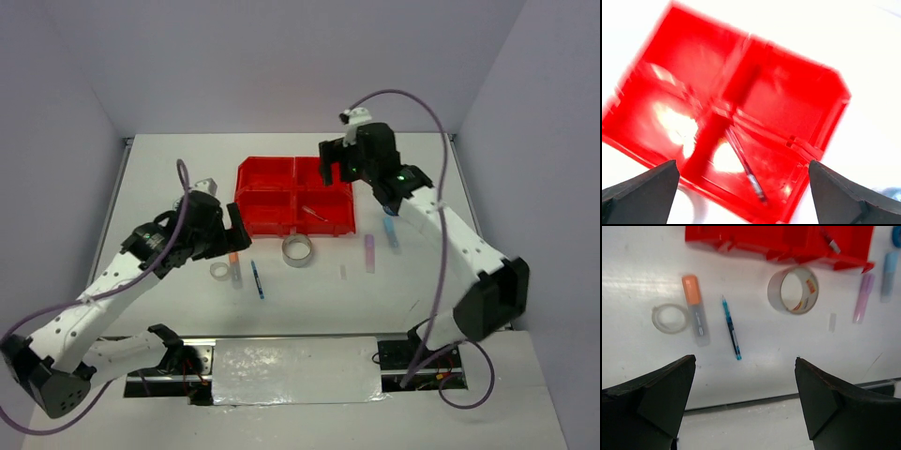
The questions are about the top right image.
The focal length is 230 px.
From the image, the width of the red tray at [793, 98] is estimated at 34 cm.
